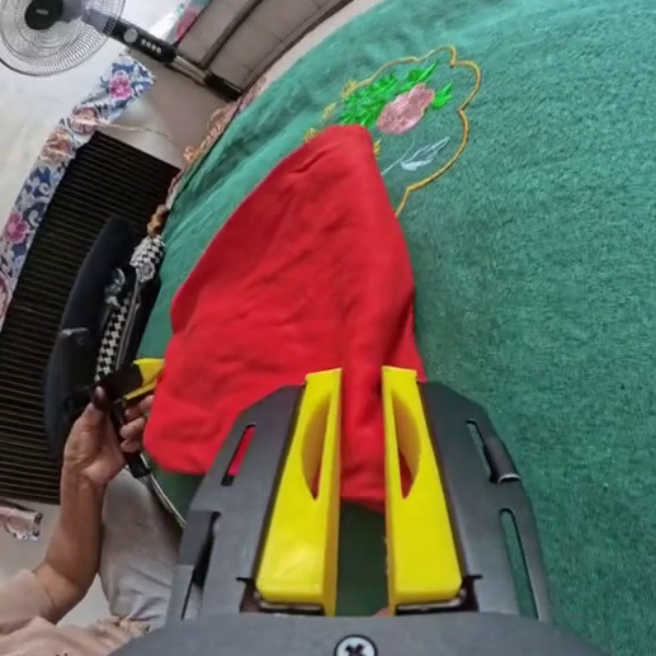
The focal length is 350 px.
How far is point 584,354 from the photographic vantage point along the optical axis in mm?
175

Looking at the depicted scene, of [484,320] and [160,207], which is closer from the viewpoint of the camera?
[484,320]

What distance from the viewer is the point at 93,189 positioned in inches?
63.18

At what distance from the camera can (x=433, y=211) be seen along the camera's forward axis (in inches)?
12.36

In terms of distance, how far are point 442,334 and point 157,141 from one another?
2197 mm

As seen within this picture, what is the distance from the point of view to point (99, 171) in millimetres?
1619

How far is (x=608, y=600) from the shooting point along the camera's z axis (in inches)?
4.36

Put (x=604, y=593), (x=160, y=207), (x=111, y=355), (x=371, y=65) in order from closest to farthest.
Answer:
(x=604, y=593), (x=371, y=65), (x=111, y=355), (x=160, y=207)

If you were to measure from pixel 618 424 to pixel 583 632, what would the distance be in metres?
0.120

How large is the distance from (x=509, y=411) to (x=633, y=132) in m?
0.229

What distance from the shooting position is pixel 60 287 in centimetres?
151.9

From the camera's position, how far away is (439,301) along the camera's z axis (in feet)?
0.906

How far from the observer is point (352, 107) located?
0.522 metres

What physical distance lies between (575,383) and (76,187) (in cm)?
214.9

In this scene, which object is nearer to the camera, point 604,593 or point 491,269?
point 604,593

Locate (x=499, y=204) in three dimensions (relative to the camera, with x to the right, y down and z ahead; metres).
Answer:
(0.133, -0.102, 0.258)

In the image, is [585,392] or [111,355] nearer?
[585,392]

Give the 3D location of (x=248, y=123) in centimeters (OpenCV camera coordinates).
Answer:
(-23.6, -58.9, 94.4)

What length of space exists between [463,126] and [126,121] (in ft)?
7.042

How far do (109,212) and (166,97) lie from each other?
0.851 metres

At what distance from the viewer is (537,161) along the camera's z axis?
0.789 ft

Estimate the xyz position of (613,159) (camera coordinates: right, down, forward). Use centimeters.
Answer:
(19.7, -13.0, 19.0)

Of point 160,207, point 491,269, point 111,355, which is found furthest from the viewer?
point 160,207
